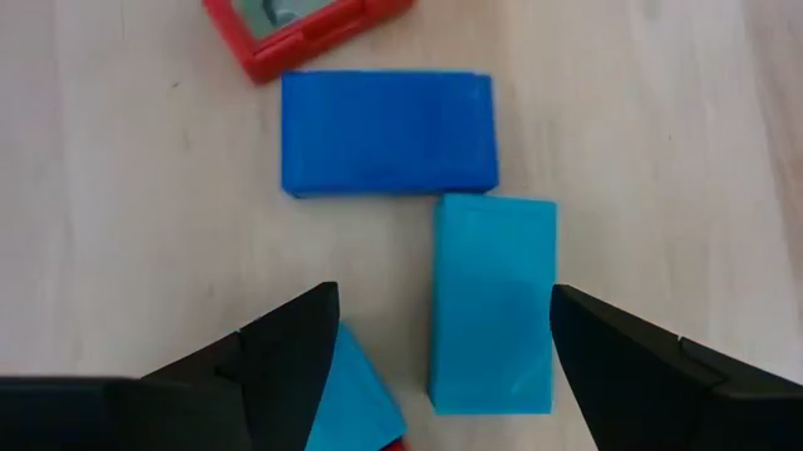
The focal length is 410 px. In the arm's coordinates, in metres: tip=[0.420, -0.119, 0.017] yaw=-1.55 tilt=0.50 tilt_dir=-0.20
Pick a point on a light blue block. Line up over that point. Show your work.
Light blue block: at (492, 301)
Where the gripper would land: (438, 299)
Gap right in the image ≈ 0.016 m
Gap up in the image ≈ 0.000 m
Image right, in the arm's axes = (cos(yaw), sin(yaw)) = (cos(-1.55), sin(-1.55)) = (0.021, -1.000)
Image up, in the arm's axes = (-sin(yaw), cos(yaw)) = (1.000, 0.021)
Move = gap right · image right + gap up · image up = 0.016 · (0.021, -1.000) + 0.000 · (1.000, 0.021) = (0.000, -0.016) m
Goal = tip + move = (0.420, -0.119) + (0.000, -0.016) = (0.420, -0.135) m
Length of the move = √(0.000² + (-0.016)²) = 0.016 m
Lined up before moving (within 0.02 m)? 0.016 < 0.02, so yes
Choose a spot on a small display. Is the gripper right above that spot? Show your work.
Small display: at (303, 31)
Where the gripper would land: (438, 299)
Gap right in the image ≈ -0.039 m
Gap up in the image ≈ 0.079 m
Image right, in the arm's axes = (cos(yaw), sin(yaw)) = (cos(-1.55), sin(-1.55)) = (0.021, -1.000)
Image up, in the arm's axes = (-sin(yaw), cos(yaw)) = (1.000, 0.021)
Move = gap right · image right + gap up · image up = -0.039 · (0.021, -1.000) + 0.079 · (1.000, 0.021) = (0.078, 0.041) m
Goal = tip + move = (0.420, -0.119) + (0.078, 0.041) = (0.498, -0.078) m
Length of the move = √(0.078² + 0.041²) = 0.088 m
Lined up (within 0.02 m)? 0.088 ≥ 0.02, so no
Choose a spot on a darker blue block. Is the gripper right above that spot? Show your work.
Darker blue block: at (387, 130)
Where the gripper would land: (438, 299)
Gap right in the image ≈ -0.015 m
Gap up in the image ≈ 0.048 m
Image right, in the arm's axes = (cos(yaw), sin(yaw)) = (cos(-1.55), sin(-1.55)) = (0.021, -1.000)
Image up, in the arm's axes = (-sin(yaw), cos(yaw)) = (1.000, 0.021)
Move = gap right · image right + gap up · image up = -0.015 · (0.021, -1.000) + 0.048 · (1.000, 0.021) = (0.048, 0.016) m
Goal = tip + move = (0.420, -0.119) + (0.048, 0.016) = (0.468, -0.103) m
Length of the move = √(0.048² + 0.016²) = 0.051 m
Lined up (within 0.02 m)? 0.051 ≥ 0.02, so no
